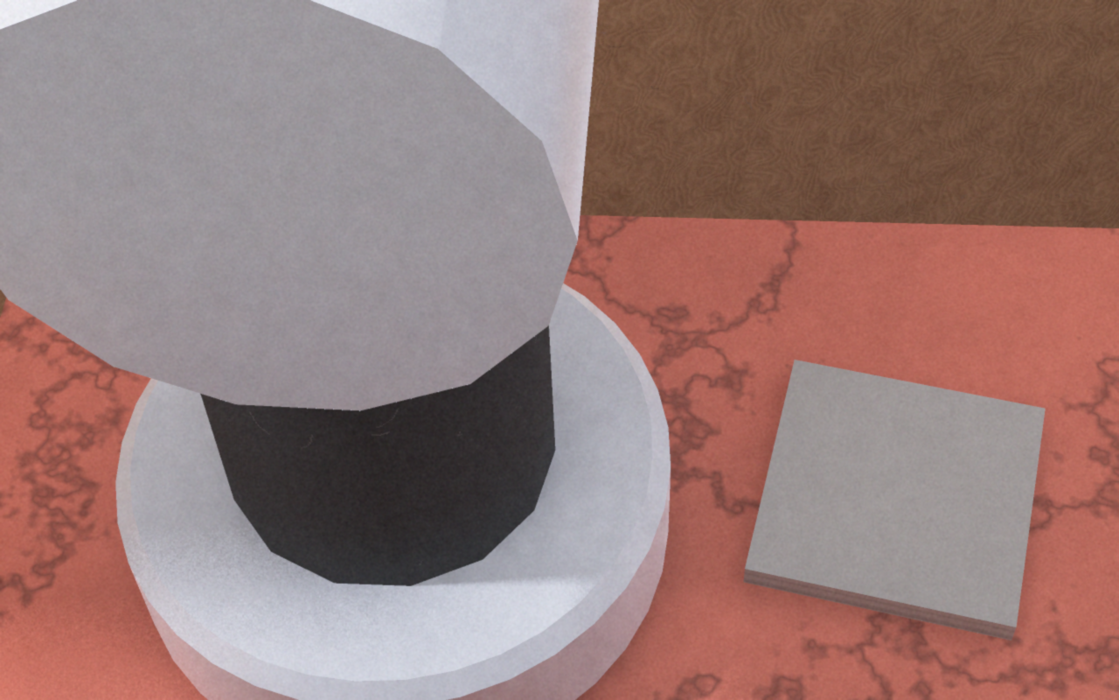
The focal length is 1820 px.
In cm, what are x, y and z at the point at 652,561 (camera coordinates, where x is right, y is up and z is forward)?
(2.0, -4.6, 39.7)

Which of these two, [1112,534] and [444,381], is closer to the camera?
[444,381]

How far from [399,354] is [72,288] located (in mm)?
51

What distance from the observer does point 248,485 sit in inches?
14.47

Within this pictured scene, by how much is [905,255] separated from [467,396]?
17.8 cm

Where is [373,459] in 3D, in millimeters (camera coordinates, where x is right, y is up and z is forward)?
(-35, -21, 342)

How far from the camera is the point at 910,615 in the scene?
410 millimetres

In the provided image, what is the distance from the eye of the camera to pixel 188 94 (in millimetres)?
245

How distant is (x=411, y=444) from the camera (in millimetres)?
341

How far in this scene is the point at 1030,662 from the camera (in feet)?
1.32

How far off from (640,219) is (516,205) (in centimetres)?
22.9

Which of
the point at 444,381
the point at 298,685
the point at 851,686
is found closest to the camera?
the point at 444,381

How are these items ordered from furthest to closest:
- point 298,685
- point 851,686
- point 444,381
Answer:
point 851,686 > point 298,685 > point 444,381

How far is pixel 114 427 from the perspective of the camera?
44.9cm

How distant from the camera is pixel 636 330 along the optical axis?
46.3 cm

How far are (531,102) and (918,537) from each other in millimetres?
204

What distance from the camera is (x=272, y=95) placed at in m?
0.24

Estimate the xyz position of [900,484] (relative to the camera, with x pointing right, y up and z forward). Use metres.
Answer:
(0.080, -0.031, 0.426)

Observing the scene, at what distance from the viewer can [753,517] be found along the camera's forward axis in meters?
0.43

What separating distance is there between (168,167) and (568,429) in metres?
0.16

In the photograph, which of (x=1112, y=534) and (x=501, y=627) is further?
(x=1112, y=534)

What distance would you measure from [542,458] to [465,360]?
10.1 cm

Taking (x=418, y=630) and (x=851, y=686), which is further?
(x=851, y=686)
